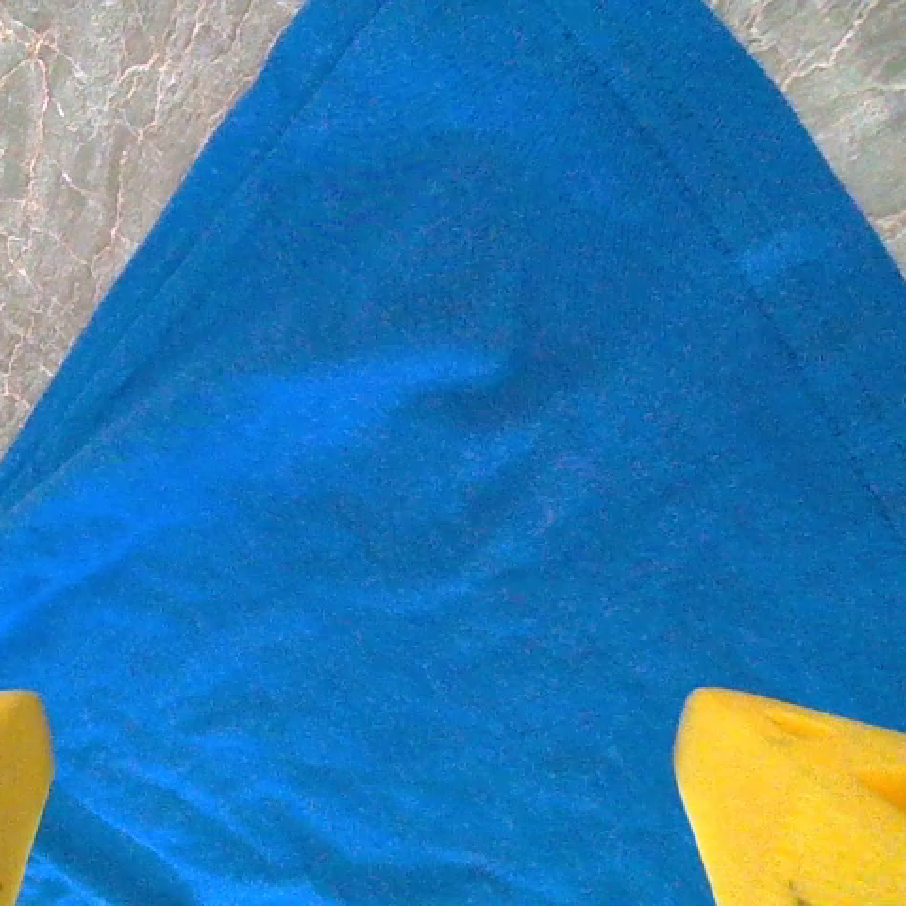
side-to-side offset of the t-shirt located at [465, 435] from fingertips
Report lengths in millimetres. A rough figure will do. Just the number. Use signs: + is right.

+21

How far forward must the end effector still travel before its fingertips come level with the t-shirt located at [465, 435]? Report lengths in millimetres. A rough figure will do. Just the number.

67

